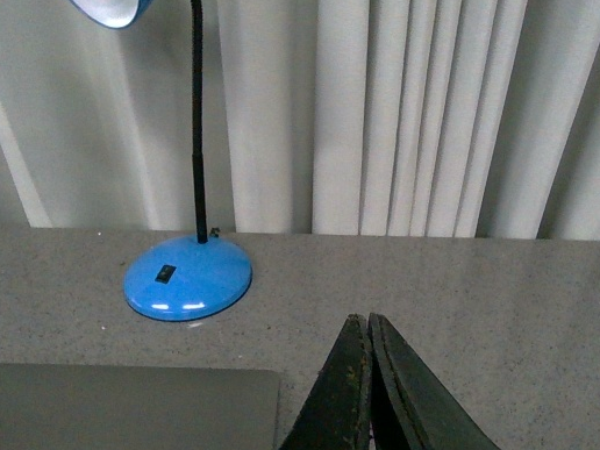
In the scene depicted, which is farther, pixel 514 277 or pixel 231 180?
pixel 231 180

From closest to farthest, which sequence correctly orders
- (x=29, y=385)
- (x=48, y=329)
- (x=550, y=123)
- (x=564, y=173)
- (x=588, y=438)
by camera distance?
1. (x=588, y=438)
2. (x=29, y=385)
3. (x=48, y=329)
4. (x=550, y=123)
5. (x=564, y=173)

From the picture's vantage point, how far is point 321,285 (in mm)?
515

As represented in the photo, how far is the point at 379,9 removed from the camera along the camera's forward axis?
447 millimetres

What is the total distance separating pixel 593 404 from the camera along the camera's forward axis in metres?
0.375

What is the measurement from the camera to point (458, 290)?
19.87 inches

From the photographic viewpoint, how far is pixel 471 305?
0.484m

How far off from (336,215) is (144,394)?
0.310 m

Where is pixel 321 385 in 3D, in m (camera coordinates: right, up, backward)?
(0.004, -0.026, -0.075)

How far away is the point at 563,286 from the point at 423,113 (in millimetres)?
251

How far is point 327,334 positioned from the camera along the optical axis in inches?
17.69

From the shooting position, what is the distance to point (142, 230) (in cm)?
63.6

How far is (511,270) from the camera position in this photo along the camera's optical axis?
53.5 cm

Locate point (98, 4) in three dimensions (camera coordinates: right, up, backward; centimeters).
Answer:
(-15.4, 16.9, -35.6)

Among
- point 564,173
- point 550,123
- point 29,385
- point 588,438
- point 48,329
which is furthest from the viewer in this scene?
point 564,173

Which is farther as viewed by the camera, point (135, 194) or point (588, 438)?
point (135, 194)

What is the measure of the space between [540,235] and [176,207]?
496mm

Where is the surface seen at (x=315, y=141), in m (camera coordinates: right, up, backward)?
(0.019, 0.100, -0.553)

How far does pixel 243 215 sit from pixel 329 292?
16.7 cm

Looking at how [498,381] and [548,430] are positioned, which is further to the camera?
[498,381]

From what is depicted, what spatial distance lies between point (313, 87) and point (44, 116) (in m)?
0.324

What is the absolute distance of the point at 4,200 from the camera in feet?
2.111

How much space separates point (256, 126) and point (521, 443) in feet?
1.302
